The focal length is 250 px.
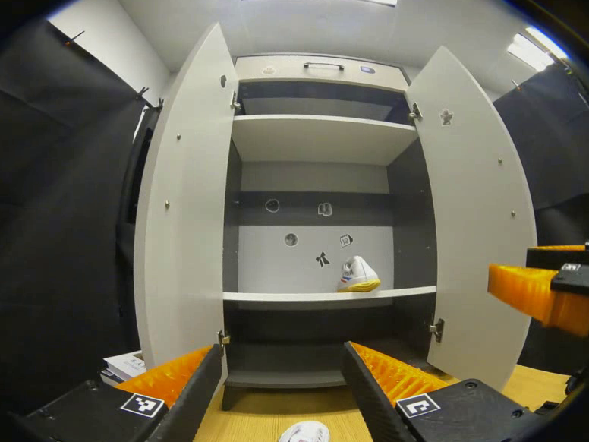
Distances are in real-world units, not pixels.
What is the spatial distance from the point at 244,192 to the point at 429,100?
603mm

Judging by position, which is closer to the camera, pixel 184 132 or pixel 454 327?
pixel 184 132

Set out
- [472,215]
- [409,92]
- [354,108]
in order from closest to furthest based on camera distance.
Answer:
[472,215] → [409,92] → [354,108]

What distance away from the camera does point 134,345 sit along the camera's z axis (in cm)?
74.0

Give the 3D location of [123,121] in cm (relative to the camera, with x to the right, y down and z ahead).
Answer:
(-79.0, -55.5, 83.7)

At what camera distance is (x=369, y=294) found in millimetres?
440

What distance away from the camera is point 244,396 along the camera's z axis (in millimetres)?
467

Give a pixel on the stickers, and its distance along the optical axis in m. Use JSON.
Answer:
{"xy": [324, 209], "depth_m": 0.733}

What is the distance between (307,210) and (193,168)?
44.8cm

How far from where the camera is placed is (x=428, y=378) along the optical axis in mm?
81

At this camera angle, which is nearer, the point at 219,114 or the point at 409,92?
the point at 219,114

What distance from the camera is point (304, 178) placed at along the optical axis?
73.9 centimetres

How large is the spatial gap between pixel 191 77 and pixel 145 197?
0.23 meters

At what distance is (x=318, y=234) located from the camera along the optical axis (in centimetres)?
72.4

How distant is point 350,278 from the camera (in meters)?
0.47

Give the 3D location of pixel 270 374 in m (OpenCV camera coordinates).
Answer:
(-0.053, 0.390, 0.444)

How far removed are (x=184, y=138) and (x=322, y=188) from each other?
0.51 m

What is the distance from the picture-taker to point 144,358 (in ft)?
0.57
